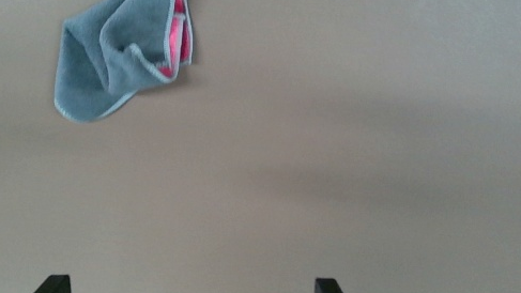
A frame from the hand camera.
Hooking the pink underside and towing it rightward across the picture would take it which way, away from the centre or toward the centre? Toward the centre.
If you swept your gaze across the photo from one side edge to the other, which edge, left or right, should you start from to reach the pink underside as early as possible? Left.
